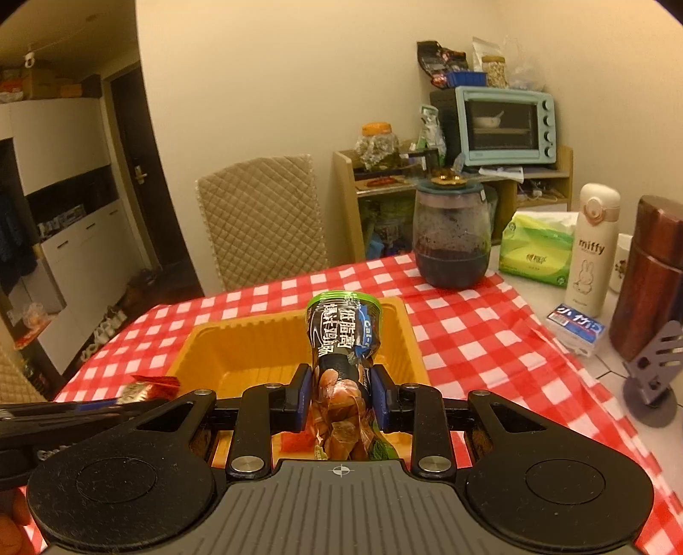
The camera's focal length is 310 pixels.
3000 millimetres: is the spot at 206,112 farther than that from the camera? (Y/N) N
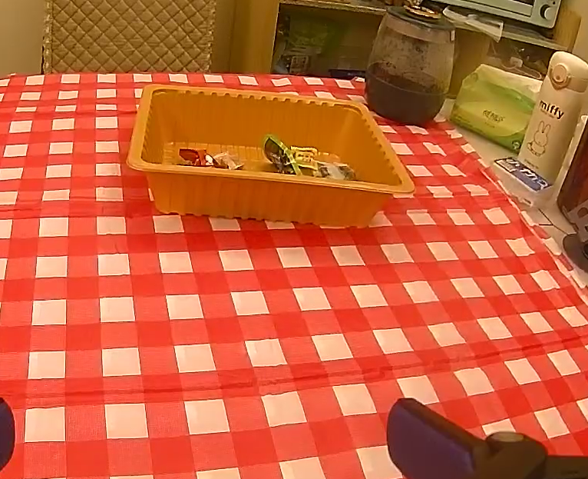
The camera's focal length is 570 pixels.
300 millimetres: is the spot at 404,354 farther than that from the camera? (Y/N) Y
